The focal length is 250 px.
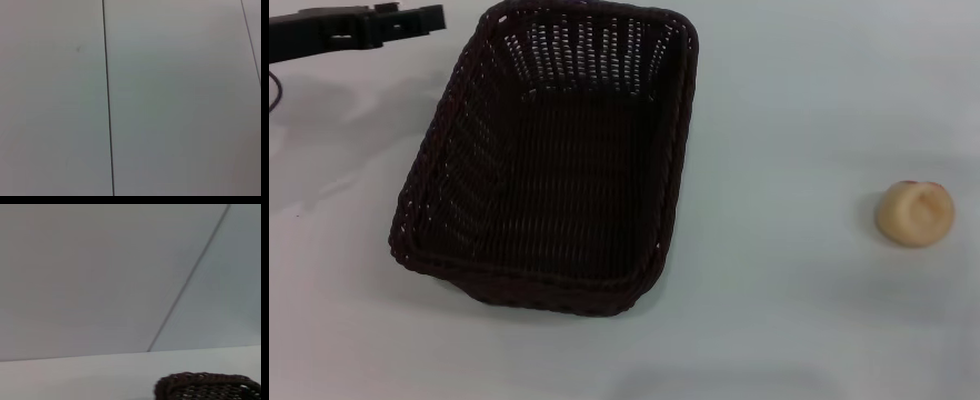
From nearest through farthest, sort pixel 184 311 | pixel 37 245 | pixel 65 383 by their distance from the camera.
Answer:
pixel 37 245 < pixel 65 383 < pixel 184 311

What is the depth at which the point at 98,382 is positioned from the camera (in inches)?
15.54

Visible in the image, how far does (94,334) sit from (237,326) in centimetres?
37.6

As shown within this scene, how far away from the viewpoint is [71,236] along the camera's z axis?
0.29m

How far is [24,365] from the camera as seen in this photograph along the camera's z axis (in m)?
0.36

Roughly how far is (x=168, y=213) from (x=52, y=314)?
0.21 metres

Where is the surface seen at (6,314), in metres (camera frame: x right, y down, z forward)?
(-0.148, 0.014, 0.309)

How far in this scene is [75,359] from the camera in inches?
16.27

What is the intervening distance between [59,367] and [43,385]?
0.04 meters

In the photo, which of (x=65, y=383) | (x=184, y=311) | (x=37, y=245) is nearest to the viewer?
(x=37, y=245)

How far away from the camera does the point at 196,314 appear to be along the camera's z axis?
504mm

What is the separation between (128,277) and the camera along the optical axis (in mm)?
368

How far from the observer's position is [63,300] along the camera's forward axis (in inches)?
13.22

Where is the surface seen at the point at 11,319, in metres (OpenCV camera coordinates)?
(-0.146, 0.021, 0.317)

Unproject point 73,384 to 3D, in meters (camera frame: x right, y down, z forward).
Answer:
(-0.081, 0.120, 0.371)

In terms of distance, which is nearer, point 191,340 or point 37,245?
point 37,245

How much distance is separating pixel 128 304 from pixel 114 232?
12.9 centimetres

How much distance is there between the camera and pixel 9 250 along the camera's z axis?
0.27 m

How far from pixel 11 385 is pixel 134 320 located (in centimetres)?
20.9

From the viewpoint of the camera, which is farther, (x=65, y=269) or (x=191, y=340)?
(x=191, y=340)

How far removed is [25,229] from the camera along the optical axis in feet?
0.87

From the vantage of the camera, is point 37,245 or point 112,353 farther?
point 112,353

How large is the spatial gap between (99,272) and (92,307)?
0.198 ft
